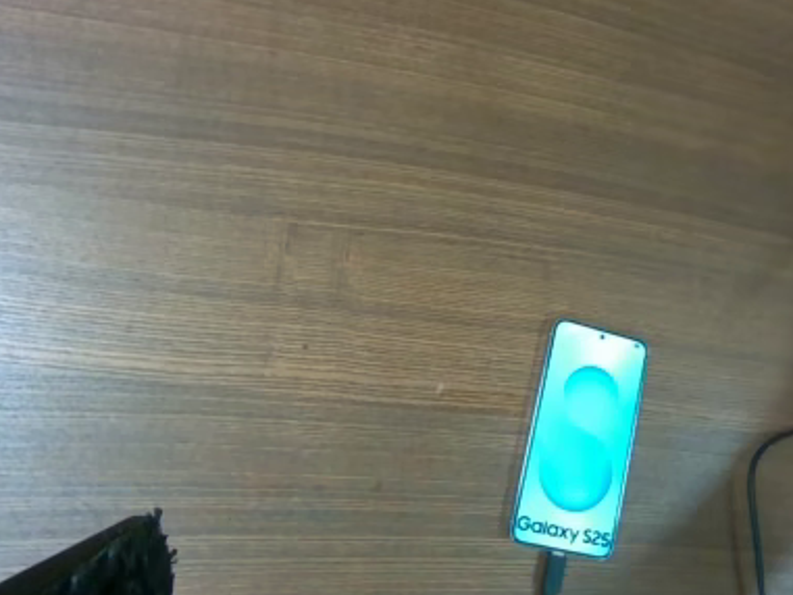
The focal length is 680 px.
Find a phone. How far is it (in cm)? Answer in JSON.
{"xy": [592, 383], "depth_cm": 44.7}
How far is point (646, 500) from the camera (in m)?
0.46
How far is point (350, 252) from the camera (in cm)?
42.1
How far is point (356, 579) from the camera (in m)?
0.39
